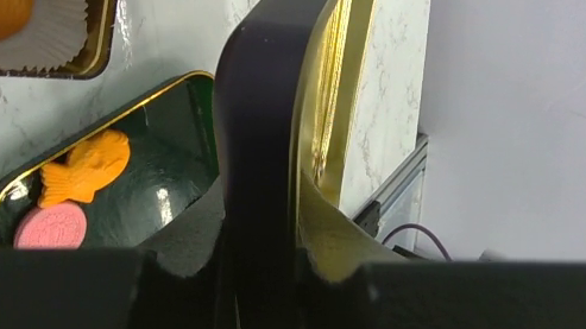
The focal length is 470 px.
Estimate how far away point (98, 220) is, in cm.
31.9
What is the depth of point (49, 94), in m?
0.274
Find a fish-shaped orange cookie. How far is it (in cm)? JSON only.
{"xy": [98, 159], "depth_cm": 28.7}
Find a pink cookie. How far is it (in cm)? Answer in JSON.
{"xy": [58, 225], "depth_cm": 28.6}
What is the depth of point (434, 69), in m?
0.802
